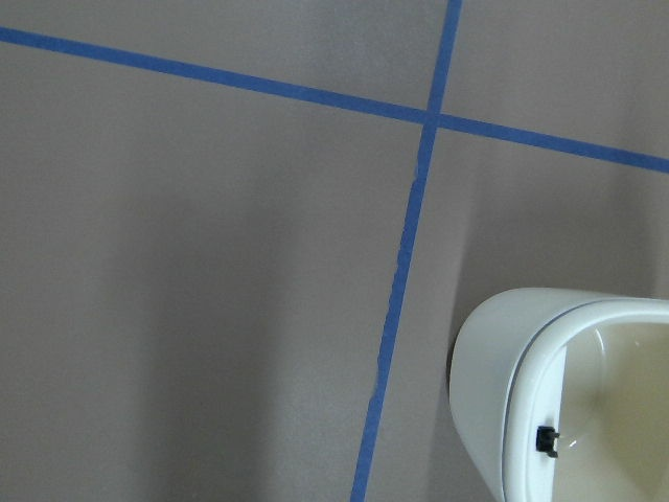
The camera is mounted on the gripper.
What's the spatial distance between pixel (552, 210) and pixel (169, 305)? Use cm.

28.4 centimeters

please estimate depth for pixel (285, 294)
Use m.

0.348 meters

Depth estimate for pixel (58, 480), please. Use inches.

13.6 inches

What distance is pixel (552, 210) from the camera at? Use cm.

35.0 centimeters

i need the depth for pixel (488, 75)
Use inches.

13.7 inches

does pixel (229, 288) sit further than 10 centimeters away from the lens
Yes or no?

yes

